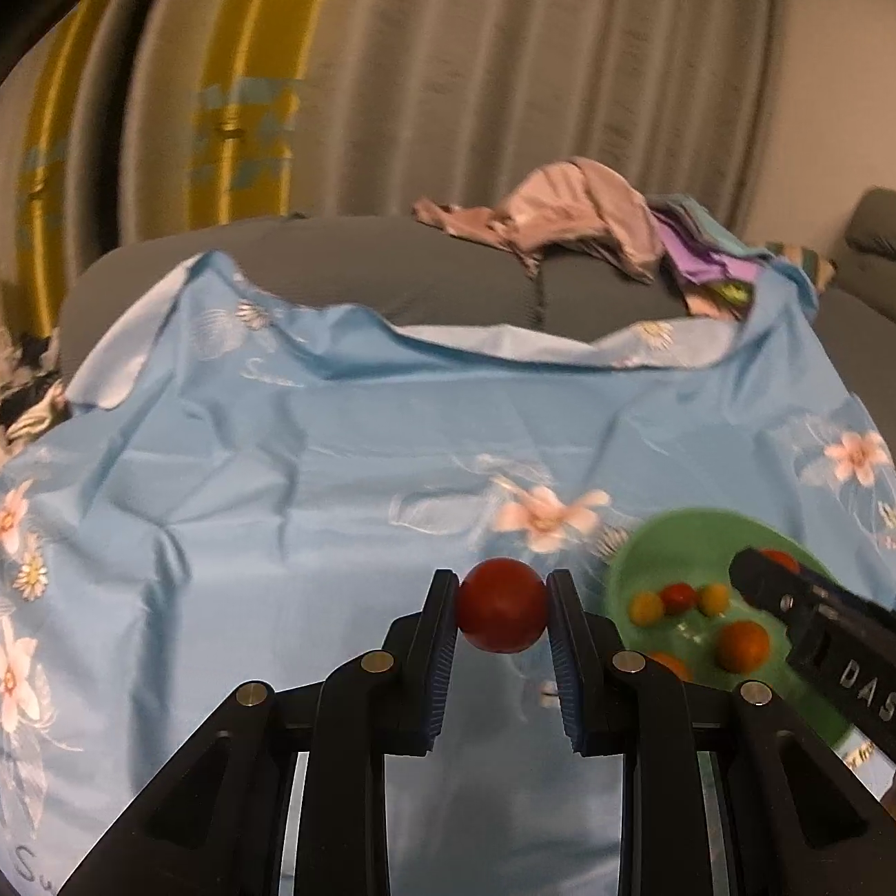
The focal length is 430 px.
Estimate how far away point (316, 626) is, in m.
0.253
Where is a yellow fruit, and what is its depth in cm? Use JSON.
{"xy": [647, 608], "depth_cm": 28.7}
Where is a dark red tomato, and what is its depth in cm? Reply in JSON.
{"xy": [502, 595], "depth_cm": 11.0}
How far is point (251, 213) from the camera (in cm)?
68.7
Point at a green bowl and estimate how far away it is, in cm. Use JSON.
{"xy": [689, 546], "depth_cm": 30.3}
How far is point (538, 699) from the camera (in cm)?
23.4
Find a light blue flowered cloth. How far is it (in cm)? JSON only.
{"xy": [260, 480], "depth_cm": 31.0}
